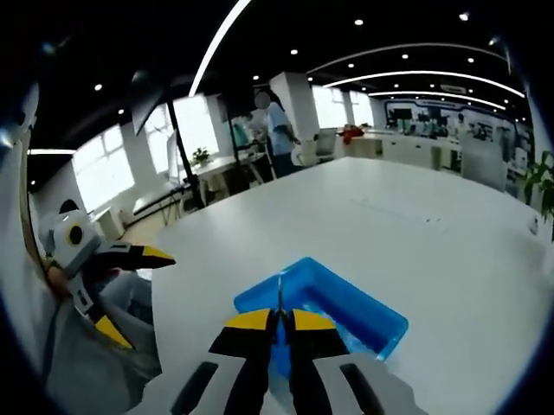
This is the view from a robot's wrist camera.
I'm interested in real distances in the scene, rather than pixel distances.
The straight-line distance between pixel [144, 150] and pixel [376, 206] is 4.15 meters.
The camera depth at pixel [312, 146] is 2.88 meters.
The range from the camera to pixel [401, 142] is 1.86 meters.
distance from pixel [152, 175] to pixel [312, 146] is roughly 3.24 meters
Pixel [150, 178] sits 3.09 meters from the camera.
